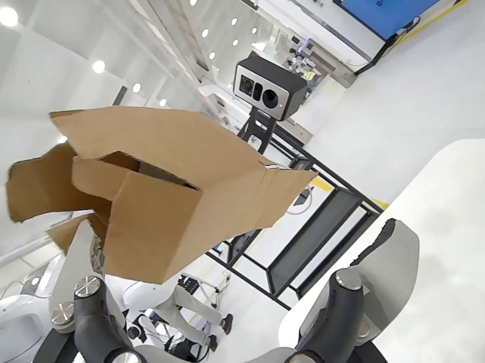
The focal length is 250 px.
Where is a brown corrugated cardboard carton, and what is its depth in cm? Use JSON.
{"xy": [168, 183], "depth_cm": 12.0}
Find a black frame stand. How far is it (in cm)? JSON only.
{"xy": [344, 202], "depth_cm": 121.0}
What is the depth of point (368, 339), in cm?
7.3
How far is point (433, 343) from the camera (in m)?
0.305
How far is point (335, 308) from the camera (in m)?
0.069
